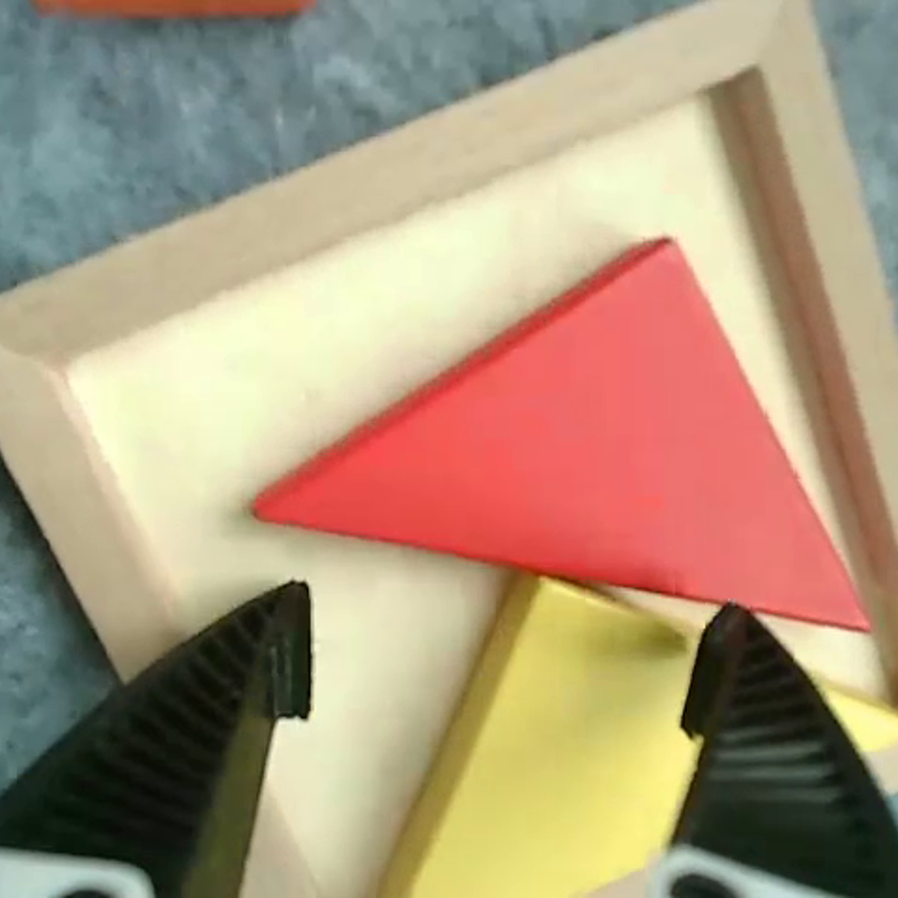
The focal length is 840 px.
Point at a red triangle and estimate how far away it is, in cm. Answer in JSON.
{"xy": [590, 431], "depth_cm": 11.6}
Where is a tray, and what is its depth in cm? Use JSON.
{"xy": [30, 358], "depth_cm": 10.7}
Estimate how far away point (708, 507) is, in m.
0.121
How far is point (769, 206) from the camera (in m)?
0.123
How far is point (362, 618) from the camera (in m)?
0.123
